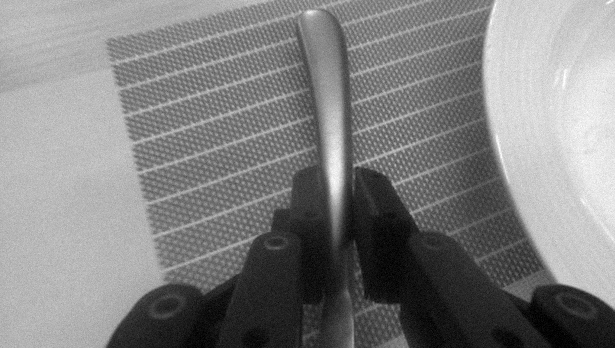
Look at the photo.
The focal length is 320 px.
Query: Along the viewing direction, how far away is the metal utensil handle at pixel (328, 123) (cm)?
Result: Around 10.0 cm
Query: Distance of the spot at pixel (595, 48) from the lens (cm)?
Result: Around 12.8 cm
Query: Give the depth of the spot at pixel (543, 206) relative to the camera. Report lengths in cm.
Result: Around 9.1 cm
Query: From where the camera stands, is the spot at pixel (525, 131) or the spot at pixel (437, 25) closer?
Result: The spot at pixel (525, 131)
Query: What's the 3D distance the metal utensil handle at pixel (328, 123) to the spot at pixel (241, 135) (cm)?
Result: Around 4.1 cm
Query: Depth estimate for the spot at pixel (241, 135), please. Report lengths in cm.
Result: Around 12.5 cm
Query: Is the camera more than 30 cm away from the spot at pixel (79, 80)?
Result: Nope
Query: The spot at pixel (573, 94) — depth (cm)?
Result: Around 12.6 cm
